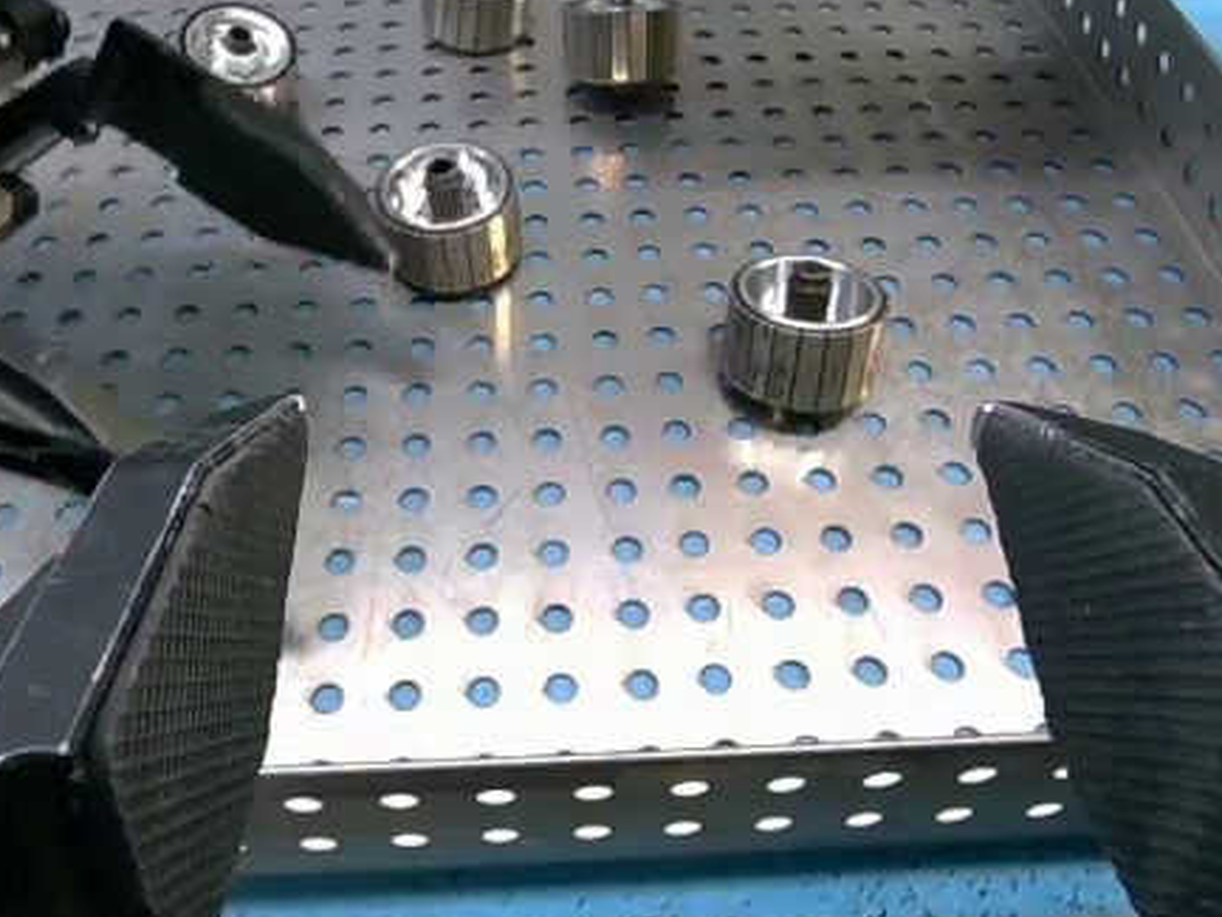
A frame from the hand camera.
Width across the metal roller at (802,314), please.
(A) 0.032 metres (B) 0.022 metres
(A)
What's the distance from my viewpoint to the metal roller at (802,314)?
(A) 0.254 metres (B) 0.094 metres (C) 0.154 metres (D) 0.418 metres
(A)
